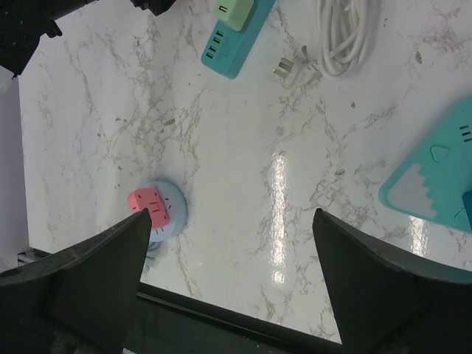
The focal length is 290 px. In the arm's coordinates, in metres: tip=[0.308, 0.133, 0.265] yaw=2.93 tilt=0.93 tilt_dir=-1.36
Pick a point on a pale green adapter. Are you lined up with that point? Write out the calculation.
Pale green adapter: pixel (233, 12)
Where the gripper would land if it went straight down: (328, 184)
Gap right in the picture ≈ -0.093 m
Gap up in the picture ≈ 0.203 m
Picture right, in the arm's axes = (cos(yaw), sin(yaw)) = (cos(2.93), sin(2.93)) = (-0.978, 0.210)
Picture up, in the arm's axes = (-sin(yaw), cos(yaw)) = (-0.210, -0.978)
Move = gap right × picture right + gap up × picture up = -0.093 × (-0.978, 0.210) + 0.203 × (-0.210, -0.978) = (0.048, -0.218) m
New position = tip + move = (0.308, 0.133) + (0.048, -0.218) = (0.356, -0.085) m
Distance to move = √(0.048² + (-0.218)²) = 0.223 m
Lined up (within 0.02 m)? 0.223 ≥ 0.02, so no
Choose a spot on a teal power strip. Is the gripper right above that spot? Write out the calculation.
Teal power strip: pixel (226, 51)
Where the gripper would land if it went straight down: (328, 184)
Gap right in the picture ≈ -0.127 m
Gap up in the picture ≈ 0.179 m
Picture right, in the arm's axes = (cos(yaw), sin(yaw)) = (cos(2.93), sin(2.93)) = (-0.978, 0.210)
Picture up, in the arm's axes = (-sin(yaw), cos(yaw)) = (-0.210, -0.978)
Move = gap right × picture right + gap up × picture up = -0.127 × (-0.978, 0.210) + 0.179 × (-0.210, -0.978) = (0.087, -0.202) m
New position = tip + move = (0.308, 0.133) + (0.087, -0.202) = (0.395, -0.069) m
Distance to move = √(0.087² + (-0.202)²) = 0.220 m
Lined up (within 0.02 m)? 0.220 ≥ 0.02, so no
